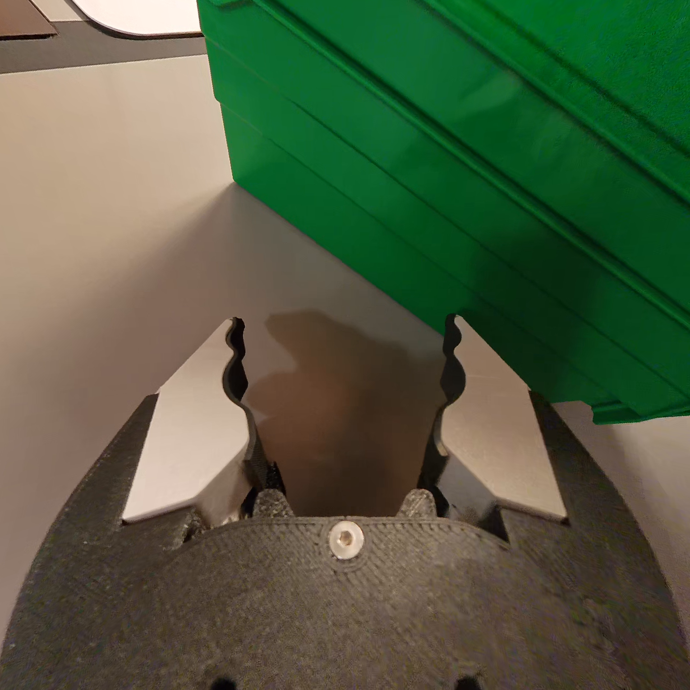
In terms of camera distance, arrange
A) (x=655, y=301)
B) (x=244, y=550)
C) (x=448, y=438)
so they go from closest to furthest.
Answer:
(x=244, y=550) < (x=448, y=438) < (x=655, y=301)

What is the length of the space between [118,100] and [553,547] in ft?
1.036

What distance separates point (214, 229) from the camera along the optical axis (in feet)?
0.595

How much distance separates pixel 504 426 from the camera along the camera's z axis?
0.075 m

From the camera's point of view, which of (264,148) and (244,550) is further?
(264,148)

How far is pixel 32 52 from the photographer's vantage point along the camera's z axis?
0.628 ft

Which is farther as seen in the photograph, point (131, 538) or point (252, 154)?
point (252, 154)

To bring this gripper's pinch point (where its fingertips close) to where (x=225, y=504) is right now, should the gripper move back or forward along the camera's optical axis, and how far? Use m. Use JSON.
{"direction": "back", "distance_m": 0.086}

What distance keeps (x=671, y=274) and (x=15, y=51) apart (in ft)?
1.227

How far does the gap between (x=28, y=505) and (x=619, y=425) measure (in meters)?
0.348

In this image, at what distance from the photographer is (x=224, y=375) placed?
0.093m

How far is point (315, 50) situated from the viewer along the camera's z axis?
0.355 feet

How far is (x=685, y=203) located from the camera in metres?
0.083

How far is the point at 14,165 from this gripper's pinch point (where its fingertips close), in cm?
20.0

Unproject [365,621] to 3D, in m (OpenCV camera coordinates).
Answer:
(0.003, 0.040, 0.042)

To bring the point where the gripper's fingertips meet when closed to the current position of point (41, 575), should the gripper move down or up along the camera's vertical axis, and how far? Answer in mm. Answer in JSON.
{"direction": "down", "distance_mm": 55}

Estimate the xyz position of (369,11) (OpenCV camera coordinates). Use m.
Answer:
(0.008, -0.106, 0.092)

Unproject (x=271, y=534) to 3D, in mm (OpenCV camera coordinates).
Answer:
(-13, 33, 51)

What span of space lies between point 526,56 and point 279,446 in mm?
168

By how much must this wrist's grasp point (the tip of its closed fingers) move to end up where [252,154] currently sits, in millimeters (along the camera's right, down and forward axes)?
(-53, -93, 14)

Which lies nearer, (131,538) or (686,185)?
(131,538)

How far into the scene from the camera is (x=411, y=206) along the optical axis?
0.435 ft

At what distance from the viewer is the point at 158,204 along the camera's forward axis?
17.7 cm

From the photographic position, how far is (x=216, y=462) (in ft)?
0.220

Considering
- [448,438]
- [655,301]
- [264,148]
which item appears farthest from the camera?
[264,148]

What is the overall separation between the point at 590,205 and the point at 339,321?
12.6 centimetres

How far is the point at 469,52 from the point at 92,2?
319 mm
